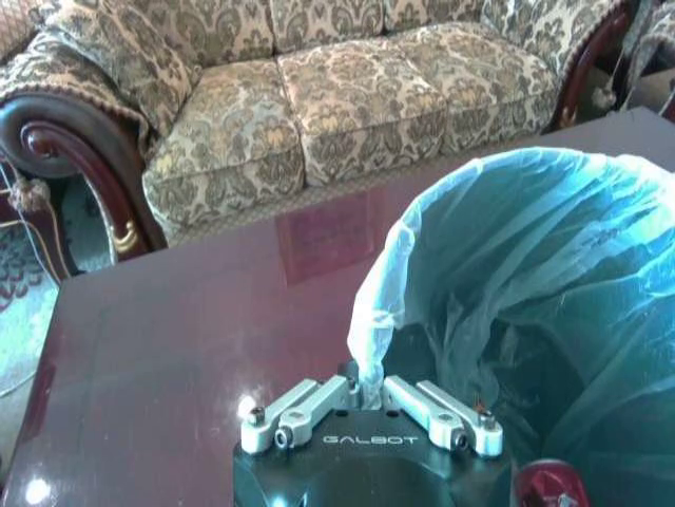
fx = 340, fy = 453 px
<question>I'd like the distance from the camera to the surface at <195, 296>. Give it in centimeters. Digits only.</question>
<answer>71.8</answer>
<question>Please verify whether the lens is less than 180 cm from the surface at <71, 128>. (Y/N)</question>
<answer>Y</answer>
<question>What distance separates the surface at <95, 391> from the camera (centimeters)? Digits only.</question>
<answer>60.1</answer>
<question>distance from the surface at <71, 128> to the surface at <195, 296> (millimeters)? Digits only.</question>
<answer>651</answer>
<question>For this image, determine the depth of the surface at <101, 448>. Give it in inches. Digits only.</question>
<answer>21.4</answer>
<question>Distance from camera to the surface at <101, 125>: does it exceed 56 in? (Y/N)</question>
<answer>N</answer>
